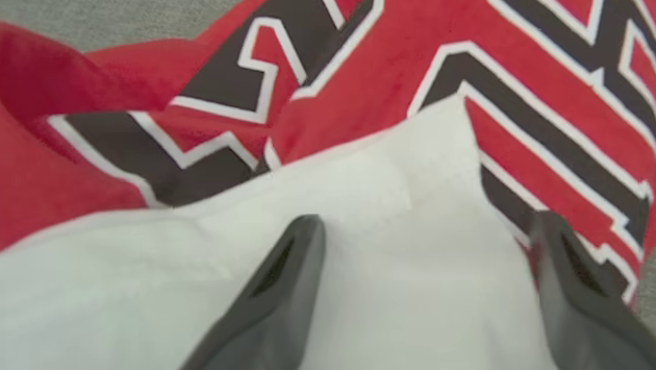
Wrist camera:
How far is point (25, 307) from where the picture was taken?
approx. 101 mm
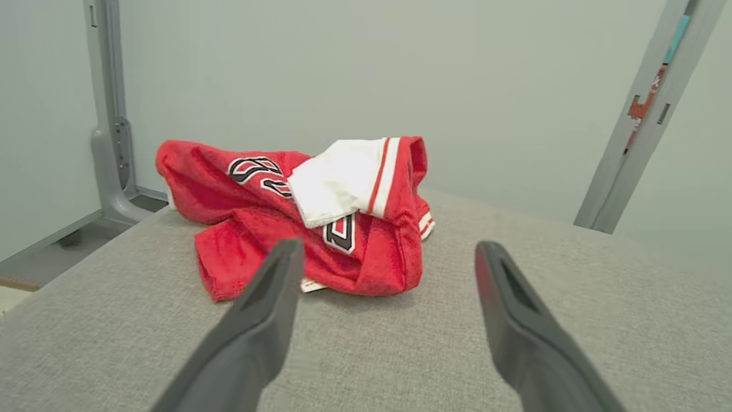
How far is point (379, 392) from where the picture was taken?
approx. 243 mm
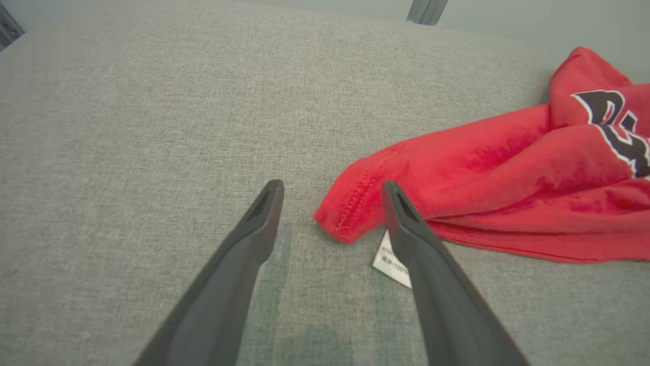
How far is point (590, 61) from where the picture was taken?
approx. 222 mm
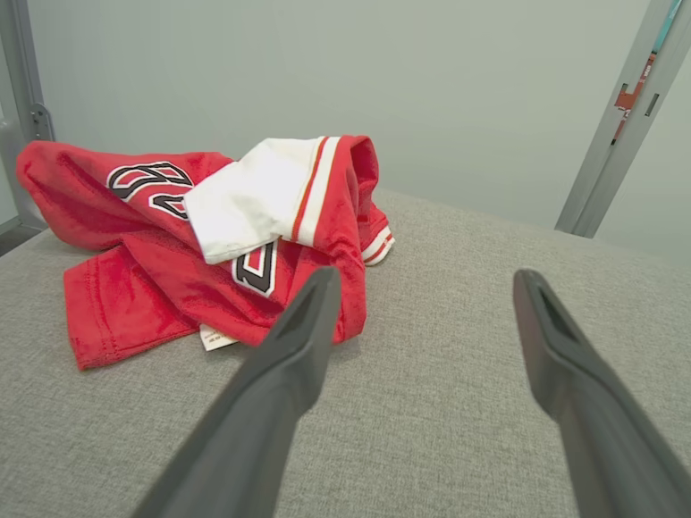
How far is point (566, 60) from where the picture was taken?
approx. 608 mm
